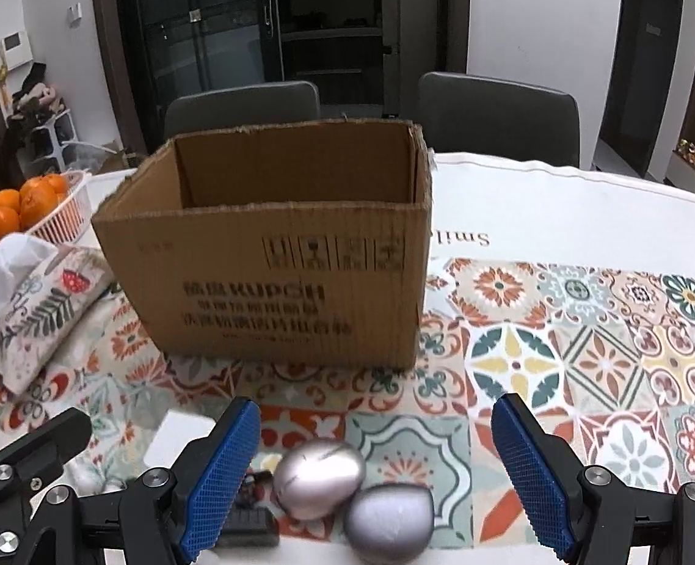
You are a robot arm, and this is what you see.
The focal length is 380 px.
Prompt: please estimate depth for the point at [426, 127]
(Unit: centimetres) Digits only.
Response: 73.8

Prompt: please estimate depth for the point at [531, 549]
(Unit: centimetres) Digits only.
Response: 17.3

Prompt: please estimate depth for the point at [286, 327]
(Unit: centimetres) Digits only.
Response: 26.5

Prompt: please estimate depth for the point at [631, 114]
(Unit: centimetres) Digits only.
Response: 226.3

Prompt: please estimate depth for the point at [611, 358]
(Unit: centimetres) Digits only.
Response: 27.5

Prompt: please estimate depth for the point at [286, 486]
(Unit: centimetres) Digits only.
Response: 20.0

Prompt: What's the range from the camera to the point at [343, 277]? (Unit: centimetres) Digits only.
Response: 22.7

